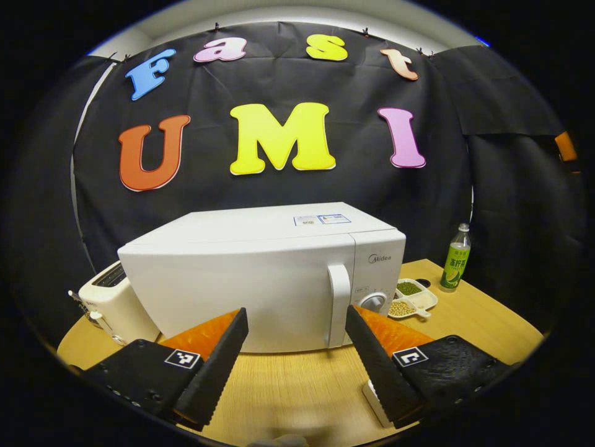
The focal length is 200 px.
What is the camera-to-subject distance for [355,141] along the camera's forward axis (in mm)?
632

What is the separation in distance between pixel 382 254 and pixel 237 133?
600 mm

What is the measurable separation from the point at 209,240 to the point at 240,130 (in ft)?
1.694

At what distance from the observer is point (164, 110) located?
18.73 inches

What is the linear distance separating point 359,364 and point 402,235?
24.9 cm

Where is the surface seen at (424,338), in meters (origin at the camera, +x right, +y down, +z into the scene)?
(0.075, 0.076, 0.080)

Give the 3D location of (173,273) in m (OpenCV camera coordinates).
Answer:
(-0.149, 0.067, 0.198)

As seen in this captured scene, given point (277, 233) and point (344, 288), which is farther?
point (277, 233)

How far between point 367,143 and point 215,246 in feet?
2.146

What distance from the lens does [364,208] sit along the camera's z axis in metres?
0.675

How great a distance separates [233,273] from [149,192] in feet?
1.812

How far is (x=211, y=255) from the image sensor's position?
0.196m

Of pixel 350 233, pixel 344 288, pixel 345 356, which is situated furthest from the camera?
pixel 345 356

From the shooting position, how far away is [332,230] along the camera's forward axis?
0.794 ft

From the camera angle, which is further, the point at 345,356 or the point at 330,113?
the point at 330,113

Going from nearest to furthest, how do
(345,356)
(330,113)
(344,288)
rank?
(344,288), (345,356), (330,113)

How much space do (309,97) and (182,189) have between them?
1.877 ft

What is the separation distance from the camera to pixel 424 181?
2.123ft

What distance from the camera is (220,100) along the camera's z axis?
0.531m

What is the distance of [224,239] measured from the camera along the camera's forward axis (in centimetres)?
22.1

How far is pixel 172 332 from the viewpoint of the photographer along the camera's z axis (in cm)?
23.7

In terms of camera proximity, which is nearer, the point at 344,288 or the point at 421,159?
the point at 344,288

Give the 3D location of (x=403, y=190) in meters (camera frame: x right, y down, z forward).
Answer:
(0.400, -0.141, 0.663)
